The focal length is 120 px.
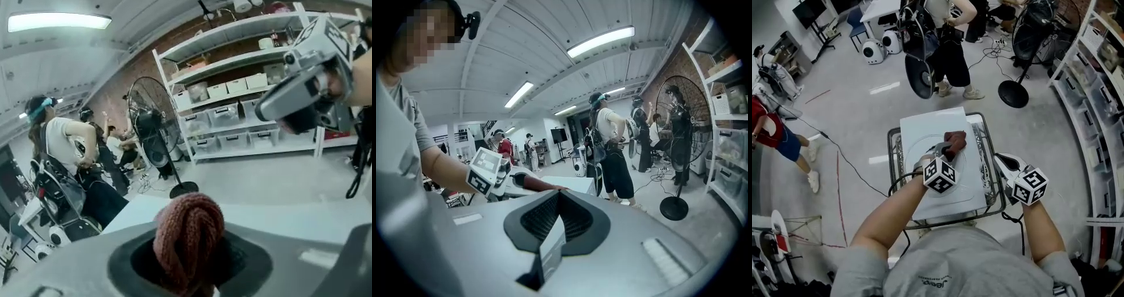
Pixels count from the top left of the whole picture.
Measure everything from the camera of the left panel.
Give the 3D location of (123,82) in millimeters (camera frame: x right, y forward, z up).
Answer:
(-1615, 2813, 1759)

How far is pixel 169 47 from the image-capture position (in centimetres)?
204.9

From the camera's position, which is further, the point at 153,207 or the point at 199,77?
the point at 199,77

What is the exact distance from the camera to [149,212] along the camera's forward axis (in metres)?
0.210

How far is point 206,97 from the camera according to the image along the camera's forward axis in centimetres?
164.2

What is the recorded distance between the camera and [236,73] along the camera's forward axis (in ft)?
5.761

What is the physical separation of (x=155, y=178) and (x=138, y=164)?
735 mm

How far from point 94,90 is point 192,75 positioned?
3.599 metres

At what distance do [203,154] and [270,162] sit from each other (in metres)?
1.081

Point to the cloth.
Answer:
(187, 243)

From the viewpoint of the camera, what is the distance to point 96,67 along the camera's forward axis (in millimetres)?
2560

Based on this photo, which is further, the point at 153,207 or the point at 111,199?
the point at 111,199

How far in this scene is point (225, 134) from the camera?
1.773 metres

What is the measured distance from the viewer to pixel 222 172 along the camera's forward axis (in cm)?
177.9

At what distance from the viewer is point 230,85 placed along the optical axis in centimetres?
143.6

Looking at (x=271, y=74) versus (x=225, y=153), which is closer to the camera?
(x=271, y=74)

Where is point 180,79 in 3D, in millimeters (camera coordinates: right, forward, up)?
(-77, 1674, 1009)

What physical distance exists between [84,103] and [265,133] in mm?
5710
